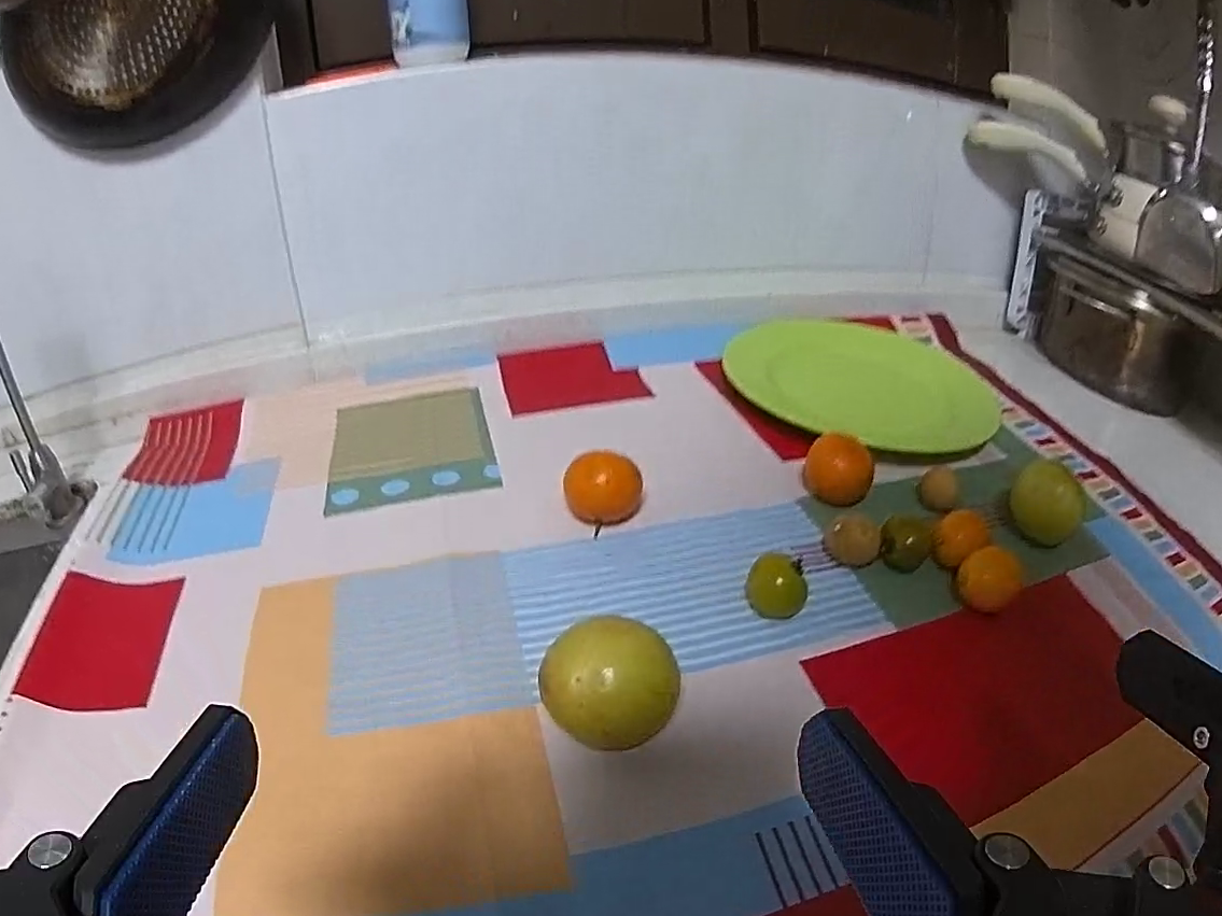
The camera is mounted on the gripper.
> If the large yellow-green fruit at (x=609, y=674) had to go to where the orange at (x=837, y=465) is, what would the move be in the camera's left/right, up/down and forward/back directions?
right by 0.140 meters, up by 0.082 meters, forward by 0.115 meters
> For grasp planning: is the width of the large yellow-green fruit at (x=609, y=674) more than 0.1 meters?
no
